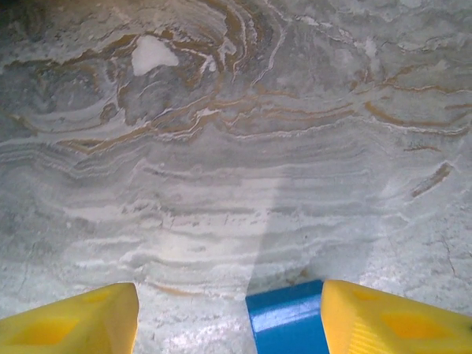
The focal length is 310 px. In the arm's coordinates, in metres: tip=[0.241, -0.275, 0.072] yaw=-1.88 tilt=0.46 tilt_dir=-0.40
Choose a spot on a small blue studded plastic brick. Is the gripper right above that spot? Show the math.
Small blue studded plastic brick: at (287, 324)
Where the gripper would land: (222, 256)
Gap right in the image ≈ 0.027 m
Gap up in the image ≈ -0.027 m
Image right, in the arm's axes = (cos(yaw), sin(yaw)) = (cos(-1.88), sin(-1.88)) = (-0.304, -0.953)
Image up, in the arm's axes = (-sin(yaw), cos(yaw)) = (0.953, -0.304)
Move = gap right × image right + gap up × image up = 0.027 × (-0.304, -0.953) + (-0.027) × (0.953, -0.304) = (-0.034, -0.018) m
New position = tip + move = (0.241, -0.275) + (-0.034, -0.018) = (0.207, -0.293) m
Length of the move = √((-0.034)² + (-0.018)²) = 0.038 m
Lined up (within 0.02 m)? 0.038 ≥ 0.02, so no
